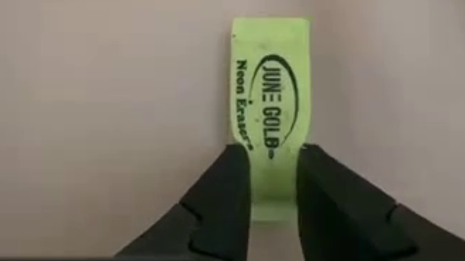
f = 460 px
estimated depth of the small yellow-green eraser (inches) = 4.0
the small yellow-green eraser measured width (inches) = 0.7
object length the small yellow-green eraser (inches) = 1.7
